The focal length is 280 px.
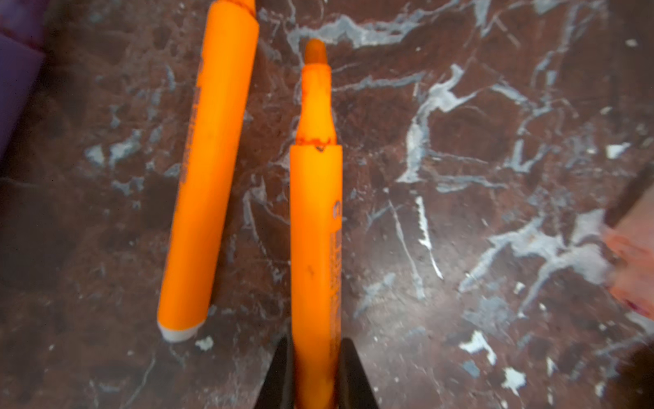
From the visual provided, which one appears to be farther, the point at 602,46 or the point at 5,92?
the point at 602,46

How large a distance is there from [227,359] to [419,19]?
0.135m

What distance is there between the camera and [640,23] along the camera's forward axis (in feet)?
0.338

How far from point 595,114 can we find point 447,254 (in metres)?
0.074

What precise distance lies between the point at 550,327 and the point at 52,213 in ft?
0.634

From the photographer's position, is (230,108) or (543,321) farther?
(543,321)

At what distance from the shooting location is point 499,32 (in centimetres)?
9.8

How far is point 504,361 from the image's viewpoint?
0.391 feet

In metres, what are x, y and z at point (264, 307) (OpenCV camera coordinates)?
(-0.024, 0.036, 0.105)

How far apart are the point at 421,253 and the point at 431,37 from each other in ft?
0.238

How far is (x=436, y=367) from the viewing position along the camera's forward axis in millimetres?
116

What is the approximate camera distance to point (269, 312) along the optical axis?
10.5 cm

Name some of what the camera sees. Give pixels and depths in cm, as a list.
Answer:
- slim orange marker pen [316,228]: 7.4 cm

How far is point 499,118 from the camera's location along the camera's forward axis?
4.05 inches

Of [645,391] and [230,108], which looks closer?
[230,108]

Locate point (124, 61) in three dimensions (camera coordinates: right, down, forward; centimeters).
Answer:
(-6.6, -4.3, 8.7)

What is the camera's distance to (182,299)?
3.44 inches

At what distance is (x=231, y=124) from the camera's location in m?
0.084
